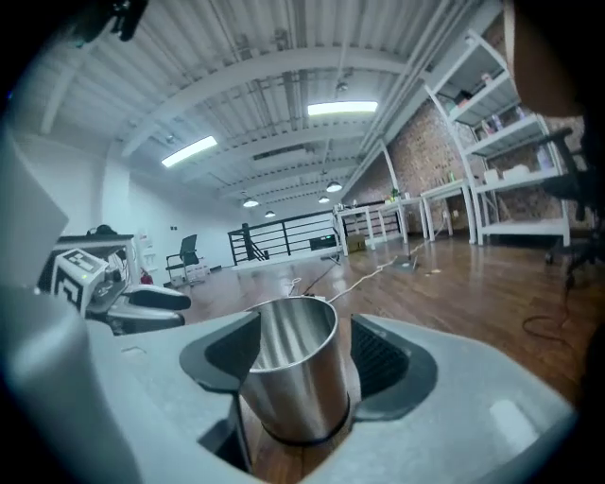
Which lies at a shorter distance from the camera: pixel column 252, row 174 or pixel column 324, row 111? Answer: pixel column 324, row 111
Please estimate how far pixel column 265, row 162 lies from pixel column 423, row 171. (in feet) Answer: 12.0
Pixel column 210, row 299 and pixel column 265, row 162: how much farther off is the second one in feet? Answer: 6.7
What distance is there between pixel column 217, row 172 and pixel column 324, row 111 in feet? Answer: 11.3
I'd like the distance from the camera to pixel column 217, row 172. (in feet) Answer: 11.9
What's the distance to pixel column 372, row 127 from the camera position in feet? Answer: 8.2
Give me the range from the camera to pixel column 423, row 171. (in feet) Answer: 7.0
